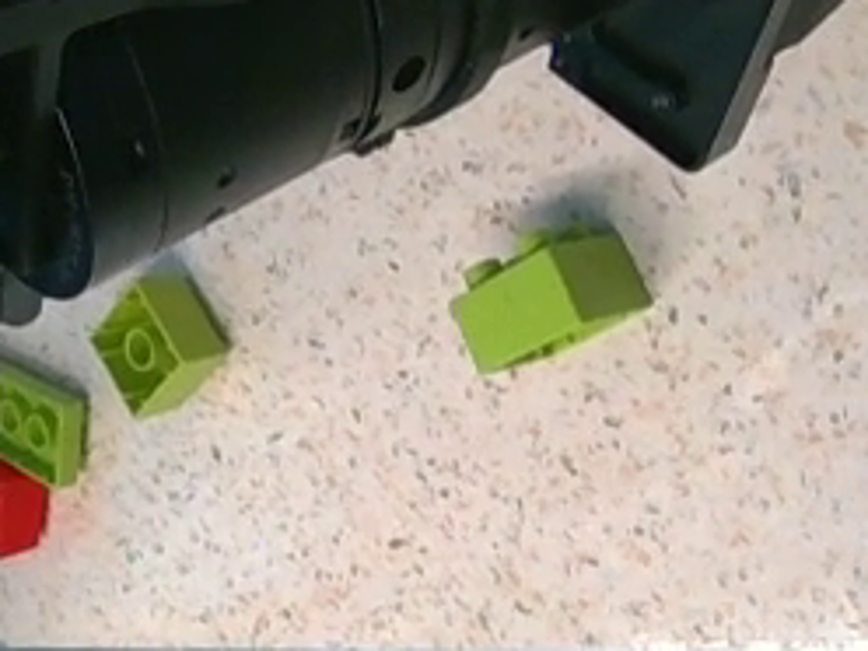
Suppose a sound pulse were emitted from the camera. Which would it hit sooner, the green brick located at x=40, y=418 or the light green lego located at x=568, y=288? The light green lego.
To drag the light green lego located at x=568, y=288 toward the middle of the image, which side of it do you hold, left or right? Left.
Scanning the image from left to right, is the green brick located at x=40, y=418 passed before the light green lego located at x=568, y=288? Yes.
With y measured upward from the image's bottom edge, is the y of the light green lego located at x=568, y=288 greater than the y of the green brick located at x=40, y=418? Yes.
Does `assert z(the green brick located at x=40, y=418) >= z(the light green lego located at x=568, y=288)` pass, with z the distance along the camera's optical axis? Yes.
